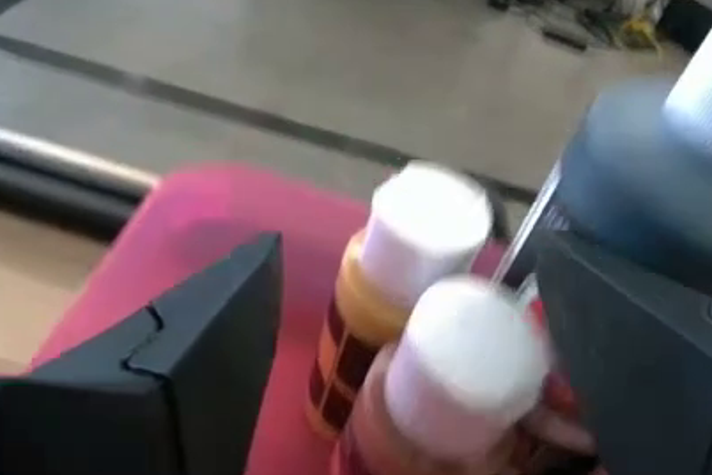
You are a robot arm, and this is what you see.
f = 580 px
Q1. How big is the gap between the gripper tips and the white cap at [468, 367]? Roughly is fine.
A1. I'd put it at 2 cm.

